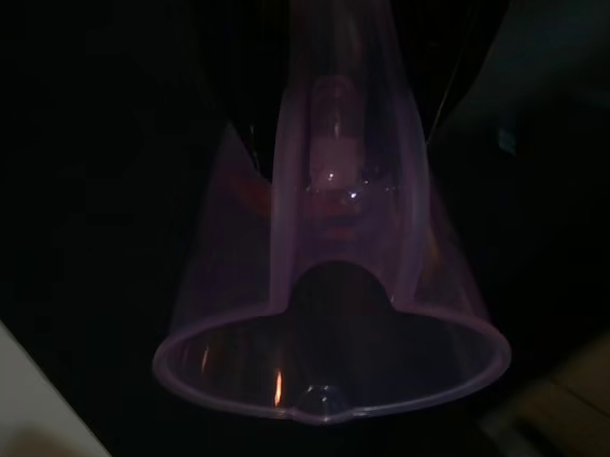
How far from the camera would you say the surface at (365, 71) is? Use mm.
about 77 mm
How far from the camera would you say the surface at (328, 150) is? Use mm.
about 77 mm
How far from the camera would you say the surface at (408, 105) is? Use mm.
about 75 mm
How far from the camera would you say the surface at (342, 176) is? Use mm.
about 78 mm
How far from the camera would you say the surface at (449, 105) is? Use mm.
about 73 mm
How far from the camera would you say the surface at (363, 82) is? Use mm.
about 76 mm
